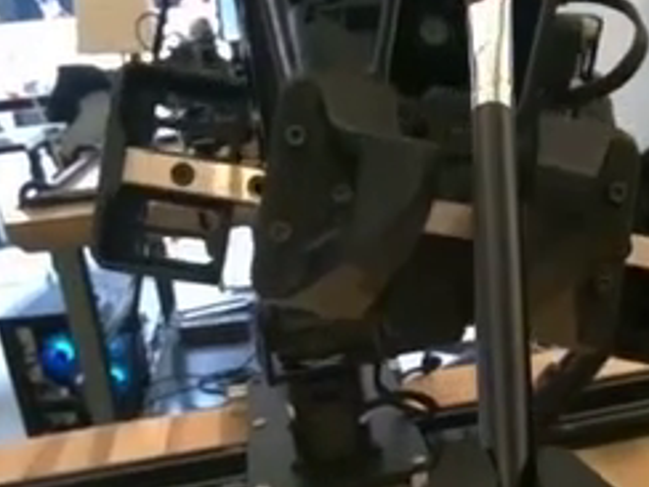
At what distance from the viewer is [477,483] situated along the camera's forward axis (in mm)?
90

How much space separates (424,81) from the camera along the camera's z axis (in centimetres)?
26.2

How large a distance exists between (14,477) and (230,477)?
0.611 ft

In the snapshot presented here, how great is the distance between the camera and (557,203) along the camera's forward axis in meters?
0.218

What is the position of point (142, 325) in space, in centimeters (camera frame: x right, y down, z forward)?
(-54.2, 25.6, 269.1)

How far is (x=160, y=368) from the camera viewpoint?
2.660 meters

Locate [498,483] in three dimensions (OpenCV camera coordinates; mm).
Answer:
(19, 26, 91)

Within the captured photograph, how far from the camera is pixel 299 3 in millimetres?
345

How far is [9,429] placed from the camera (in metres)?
2.906

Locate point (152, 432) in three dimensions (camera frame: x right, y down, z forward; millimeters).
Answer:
(-140, 158, 725)

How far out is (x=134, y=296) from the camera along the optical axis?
8.894ft

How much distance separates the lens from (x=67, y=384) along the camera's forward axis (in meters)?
2.401

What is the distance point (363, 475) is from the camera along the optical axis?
1.887 feet

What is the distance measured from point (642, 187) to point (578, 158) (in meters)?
0.032
